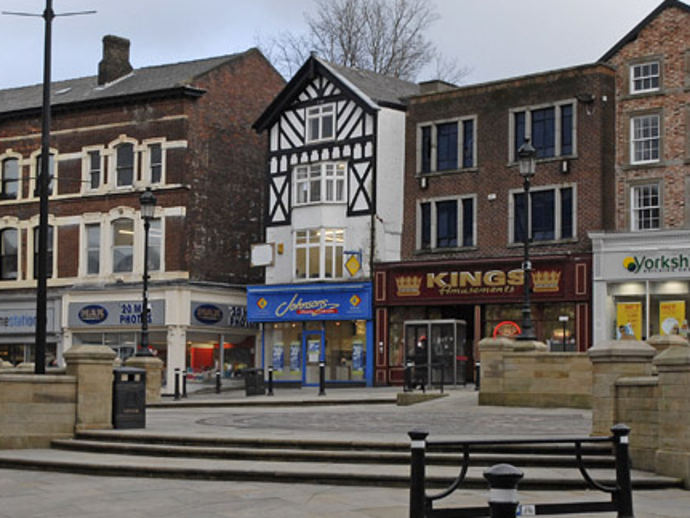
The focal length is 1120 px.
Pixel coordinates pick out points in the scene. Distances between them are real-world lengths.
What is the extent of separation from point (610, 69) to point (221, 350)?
1978 centimetres

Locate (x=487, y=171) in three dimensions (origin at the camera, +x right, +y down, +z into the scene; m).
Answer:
(5.42, -3.31, 42.79)

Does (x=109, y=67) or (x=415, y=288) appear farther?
(x=109, y=67)

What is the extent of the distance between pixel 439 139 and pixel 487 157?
2483 mm

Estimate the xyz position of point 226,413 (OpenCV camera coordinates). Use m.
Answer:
(-2.85, 3.71, 26.80)

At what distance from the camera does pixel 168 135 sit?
47.6m

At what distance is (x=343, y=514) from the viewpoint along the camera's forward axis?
11881 mm

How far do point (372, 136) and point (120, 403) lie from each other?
2638cm

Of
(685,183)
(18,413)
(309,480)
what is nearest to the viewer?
(309,480)

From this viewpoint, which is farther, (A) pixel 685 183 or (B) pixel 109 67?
(B) pixel 109 67

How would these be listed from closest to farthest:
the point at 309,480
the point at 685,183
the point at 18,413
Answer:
the point at 309,480 → the point at 18,413 → the point at 685,183

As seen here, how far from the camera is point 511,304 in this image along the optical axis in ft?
135

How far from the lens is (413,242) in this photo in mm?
44388

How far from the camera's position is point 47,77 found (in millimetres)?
22662

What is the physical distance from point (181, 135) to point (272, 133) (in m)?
3.86

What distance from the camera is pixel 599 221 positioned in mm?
39830

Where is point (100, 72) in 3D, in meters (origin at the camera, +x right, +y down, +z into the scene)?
(-11.24, -8.54, 51.92)

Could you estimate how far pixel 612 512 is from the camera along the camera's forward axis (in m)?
11.5

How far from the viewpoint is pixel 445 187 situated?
43986 millimetres

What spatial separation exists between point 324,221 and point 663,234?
13.8 m

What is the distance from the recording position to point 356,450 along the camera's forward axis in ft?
54.6

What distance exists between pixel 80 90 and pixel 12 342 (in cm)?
1197

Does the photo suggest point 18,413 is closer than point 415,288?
Yes
